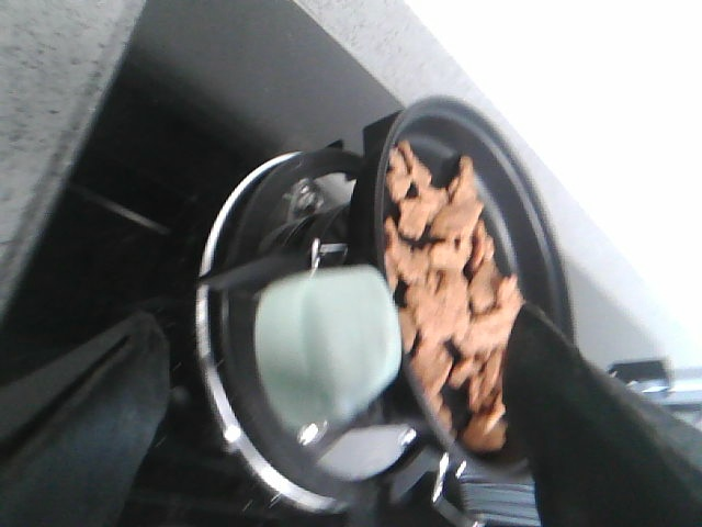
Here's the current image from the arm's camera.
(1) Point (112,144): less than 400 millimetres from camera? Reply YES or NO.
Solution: YES.
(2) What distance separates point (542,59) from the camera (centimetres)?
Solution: The depth is 46 centimetres.
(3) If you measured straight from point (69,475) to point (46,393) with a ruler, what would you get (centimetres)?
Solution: Just about 1 centimetre.
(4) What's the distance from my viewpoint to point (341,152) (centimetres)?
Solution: 30 centimetres from the camera.
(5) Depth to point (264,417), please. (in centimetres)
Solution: I'd say 22 centimetres.
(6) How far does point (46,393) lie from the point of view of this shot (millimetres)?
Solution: 72 millimetres.
